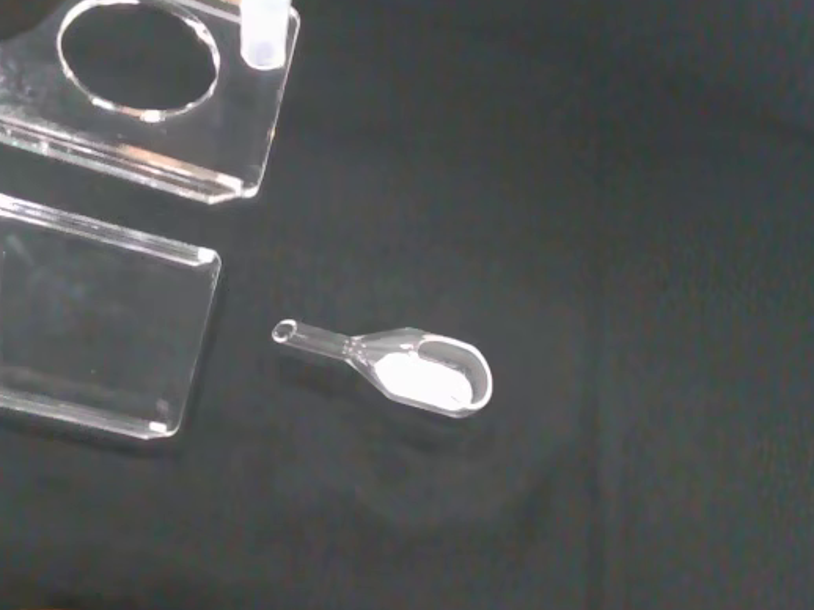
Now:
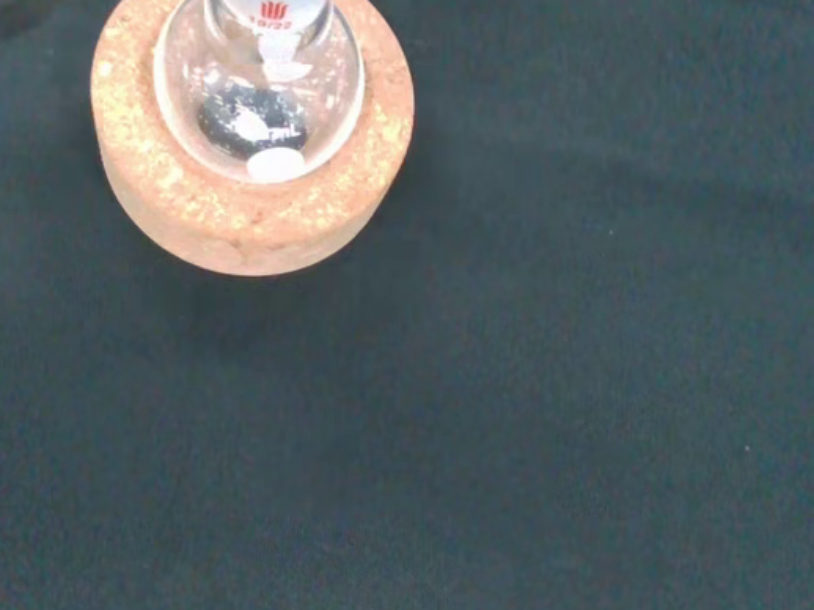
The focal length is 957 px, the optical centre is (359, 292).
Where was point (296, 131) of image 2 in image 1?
out of view
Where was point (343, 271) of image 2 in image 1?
out of view
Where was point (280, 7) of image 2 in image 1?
out of view
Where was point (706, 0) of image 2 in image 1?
[406, 598]
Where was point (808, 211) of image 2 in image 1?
out of view
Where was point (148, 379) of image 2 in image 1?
out of view
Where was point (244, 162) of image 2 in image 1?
out of view
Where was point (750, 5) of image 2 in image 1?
[440, 600]
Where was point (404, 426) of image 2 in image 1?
out of view
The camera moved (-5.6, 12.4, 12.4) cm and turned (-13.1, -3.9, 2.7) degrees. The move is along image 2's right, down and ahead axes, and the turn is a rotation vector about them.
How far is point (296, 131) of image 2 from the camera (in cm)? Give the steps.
In image 1: out of view, so can't triangulate
Depth: about 22.5 cm
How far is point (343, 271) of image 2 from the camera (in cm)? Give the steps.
In image 1: out of view, so can't triangulate
Depth: about 25.5 cm
